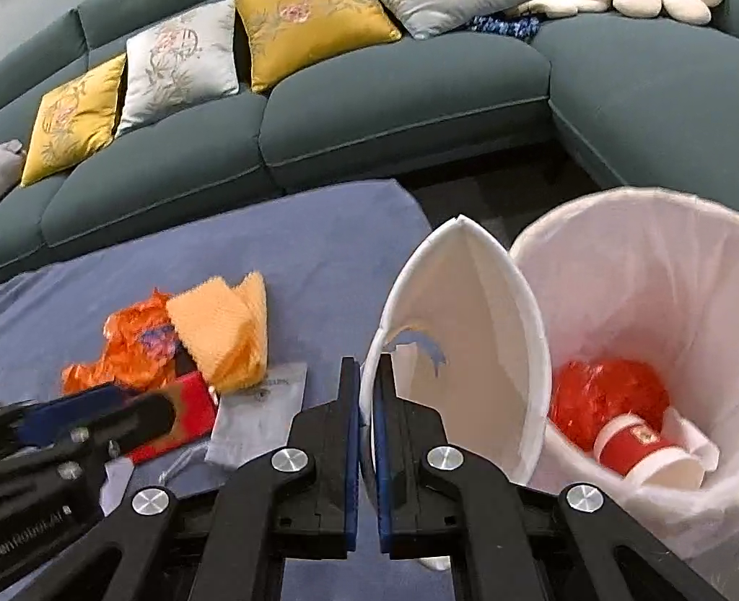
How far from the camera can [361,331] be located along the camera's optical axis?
384 mm

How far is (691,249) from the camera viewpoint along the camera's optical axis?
0.291m

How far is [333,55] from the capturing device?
1.076m

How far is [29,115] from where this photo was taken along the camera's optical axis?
127.2 cm

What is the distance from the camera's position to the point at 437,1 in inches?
38.92

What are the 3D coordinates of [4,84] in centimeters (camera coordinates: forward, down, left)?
(126.9, -87.9, 157.8)

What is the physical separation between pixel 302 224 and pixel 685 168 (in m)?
0.549

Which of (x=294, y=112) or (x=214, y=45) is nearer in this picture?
(x=294, y=112)

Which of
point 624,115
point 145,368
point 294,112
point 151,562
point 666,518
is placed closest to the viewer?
point 151,562

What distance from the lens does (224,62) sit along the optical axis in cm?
112.2

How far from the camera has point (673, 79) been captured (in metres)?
0.644

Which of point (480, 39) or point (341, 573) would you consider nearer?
point (341, 573)

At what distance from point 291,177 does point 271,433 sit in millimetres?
780

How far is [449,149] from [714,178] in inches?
24.54

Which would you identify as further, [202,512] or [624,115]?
[624,115]

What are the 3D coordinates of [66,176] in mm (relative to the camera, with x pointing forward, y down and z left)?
(1129, -366, 951)

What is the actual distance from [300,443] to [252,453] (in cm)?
24.4

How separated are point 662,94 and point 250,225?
74.6 cm

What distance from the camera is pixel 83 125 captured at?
44.79 inches

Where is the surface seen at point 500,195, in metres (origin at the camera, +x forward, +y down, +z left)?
(1.164, -0.283, -0.359)

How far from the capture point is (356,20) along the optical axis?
3.448ft

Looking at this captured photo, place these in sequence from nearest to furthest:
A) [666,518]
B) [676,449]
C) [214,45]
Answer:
[666,518], [676,449], [214,45]

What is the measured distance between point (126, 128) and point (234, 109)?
0.413 meters
